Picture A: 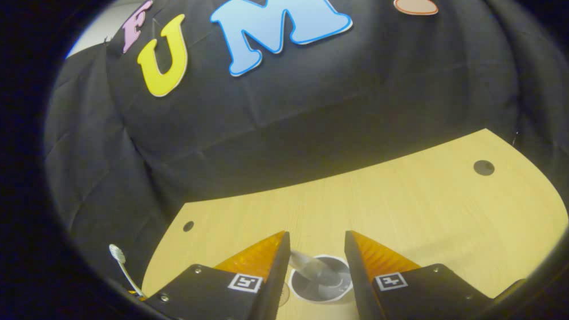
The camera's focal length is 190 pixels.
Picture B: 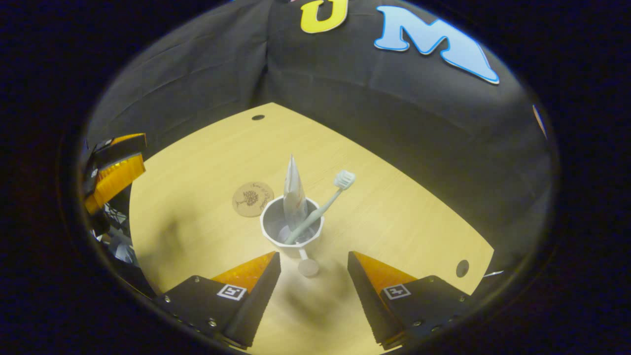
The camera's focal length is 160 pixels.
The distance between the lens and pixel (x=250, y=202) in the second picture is 32.3 cm.
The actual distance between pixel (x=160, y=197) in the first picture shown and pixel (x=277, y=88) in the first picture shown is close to 74.2 cm.
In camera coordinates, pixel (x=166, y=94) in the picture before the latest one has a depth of 53.0 cm.
